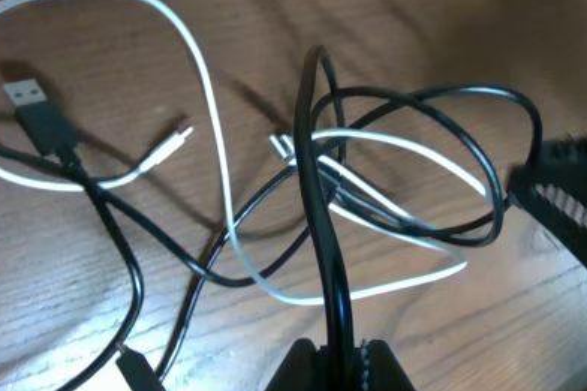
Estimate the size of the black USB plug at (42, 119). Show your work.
True size ≈ 3.4 cm
Edge pixels: (18, 83), (63, 151)
Size in the image = √((63 - 18)² + (151 - 83)²) = 82 px
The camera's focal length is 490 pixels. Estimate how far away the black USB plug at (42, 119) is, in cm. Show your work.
Distance = focal length × true size / size in the image = 490 × 3.4 / 82 = 20.3 cm
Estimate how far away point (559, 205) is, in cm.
21.8
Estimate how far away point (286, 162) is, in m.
0.268
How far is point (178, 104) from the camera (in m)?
0.238
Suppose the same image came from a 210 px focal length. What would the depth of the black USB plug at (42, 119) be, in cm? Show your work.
Distance = focal length × true size / size in the image = 210 × 3.4 / 82 = 8.7 cm
